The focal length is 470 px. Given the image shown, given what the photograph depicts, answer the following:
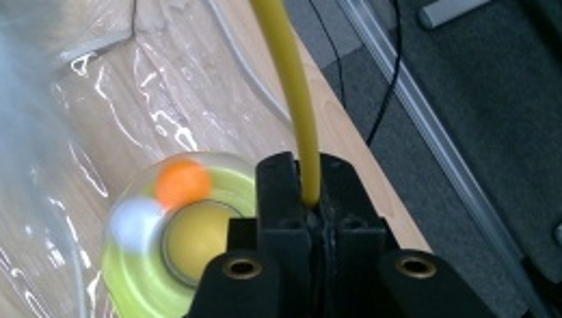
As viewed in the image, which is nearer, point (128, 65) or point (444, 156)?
point (128, 65)

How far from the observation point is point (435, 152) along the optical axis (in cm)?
137.6

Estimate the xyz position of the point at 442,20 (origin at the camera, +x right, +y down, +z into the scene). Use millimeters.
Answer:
(489, -422, 1448)

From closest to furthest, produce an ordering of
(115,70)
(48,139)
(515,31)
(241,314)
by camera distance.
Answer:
1. (241,314)
2. (48,139)
3. (115,70)
4. (515,31)

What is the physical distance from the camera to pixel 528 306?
4.499 feet

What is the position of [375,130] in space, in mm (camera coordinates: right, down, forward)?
(263, -79, 1336)

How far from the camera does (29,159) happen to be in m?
0.386

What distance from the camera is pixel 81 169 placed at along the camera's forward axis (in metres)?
0.398

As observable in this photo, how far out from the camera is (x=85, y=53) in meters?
0.420

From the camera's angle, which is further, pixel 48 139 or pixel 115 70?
pixel 115 70

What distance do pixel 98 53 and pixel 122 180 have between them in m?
0.121

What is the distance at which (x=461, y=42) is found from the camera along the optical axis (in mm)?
1504

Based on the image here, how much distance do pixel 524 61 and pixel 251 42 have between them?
4.578 feet

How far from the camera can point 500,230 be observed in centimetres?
137.6

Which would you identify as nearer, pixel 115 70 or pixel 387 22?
pixel 115 70

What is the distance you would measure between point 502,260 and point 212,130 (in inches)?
47.63

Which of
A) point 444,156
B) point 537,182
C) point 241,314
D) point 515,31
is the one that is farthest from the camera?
point 515,31

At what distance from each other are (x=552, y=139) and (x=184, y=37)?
4.771 ft

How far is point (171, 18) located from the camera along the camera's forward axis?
0.456 meters

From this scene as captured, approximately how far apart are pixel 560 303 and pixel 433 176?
493 millimetres

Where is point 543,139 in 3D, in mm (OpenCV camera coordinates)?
(838, -63, 1529)

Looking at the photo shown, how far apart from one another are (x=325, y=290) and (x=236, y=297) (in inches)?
0.88

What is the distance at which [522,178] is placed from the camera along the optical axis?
1463 millimetres
